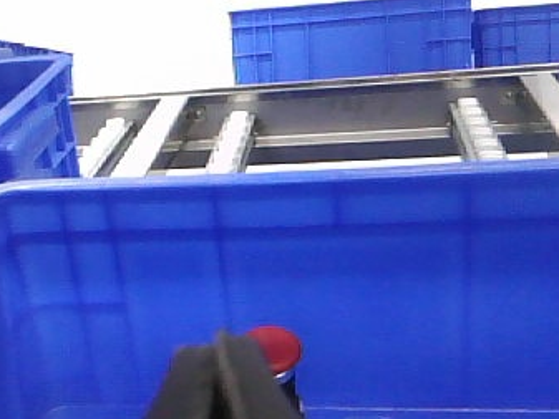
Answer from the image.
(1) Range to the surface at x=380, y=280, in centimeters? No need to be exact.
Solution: Around 44 cm.
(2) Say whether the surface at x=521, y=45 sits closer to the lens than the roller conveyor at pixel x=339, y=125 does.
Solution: No.
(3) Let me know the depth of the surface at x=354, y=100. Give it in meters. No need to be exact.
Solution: Depth: 0.94 m.
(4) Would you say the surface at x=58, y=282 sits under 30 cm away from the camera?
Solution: No.
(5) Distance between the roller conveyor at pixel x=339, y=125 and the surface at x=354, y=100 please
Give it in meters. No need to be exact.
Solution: ~0.03 m
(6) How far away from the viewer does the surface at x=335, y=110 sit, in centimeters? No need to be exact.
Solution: The depth is 94 cm.
